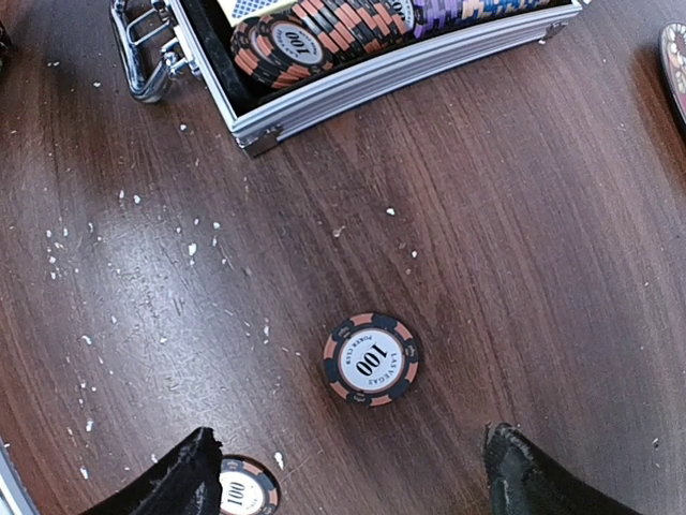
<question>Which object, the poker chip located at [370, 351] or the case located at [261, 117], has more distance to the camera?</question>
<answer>The poker chip.</answer>
